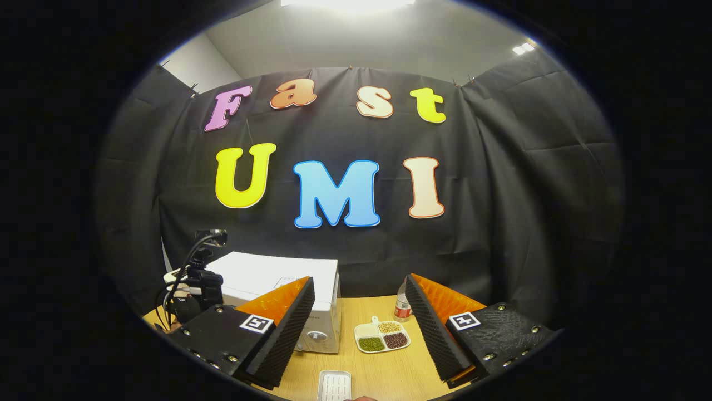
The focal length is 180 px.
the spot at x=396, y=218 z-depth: 753 millimetres
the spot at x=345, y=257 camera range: 727 millimetres
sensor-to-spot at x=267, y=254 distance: 685 millimetres
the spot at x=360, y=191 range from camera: 741 millimetres
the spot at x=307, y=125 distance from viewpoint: 712 millimetres
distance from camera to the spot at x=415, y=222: 759 millimetres
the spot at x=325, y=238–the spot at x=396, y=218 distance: 318 millimetres
